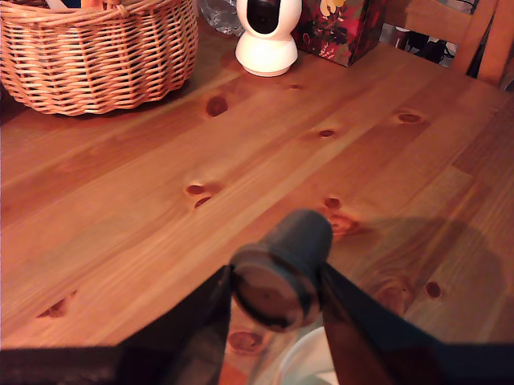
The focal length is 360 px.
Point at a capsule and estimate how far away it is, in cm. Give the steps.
Location: (283, 269)
Edge pixels: (231, 259), (318, 275)
Size in the image = sqrt((318 - 231)^2 + (275 - 259)^2) = 88 px
Physical size: about 3.0 cm
Depth = focal length * physical size / size in the image = 360 * 3.0 / 88 = 12.3 cm
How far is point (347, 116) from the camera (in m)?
0.43
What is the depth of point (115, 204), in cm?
32.2
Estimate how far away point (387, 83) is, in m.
0.48
